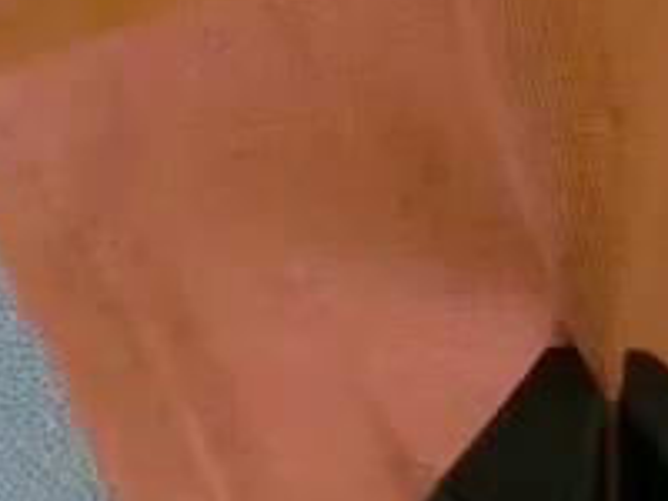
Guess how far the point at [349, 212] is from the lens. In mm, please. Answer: About 161 millimetres from the camera.
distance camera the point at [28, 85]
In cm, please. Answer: That's 17 centimetres.
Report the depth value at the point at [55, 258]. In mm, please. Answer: 176 millimetres.
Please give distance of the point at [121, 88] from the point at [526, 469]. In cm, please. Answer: approx 11 centimetres
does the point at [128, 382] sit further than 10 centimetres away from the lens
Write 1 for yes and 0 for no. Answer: 1
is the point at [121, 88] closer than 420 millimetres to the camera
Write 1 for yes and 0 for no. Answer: 1
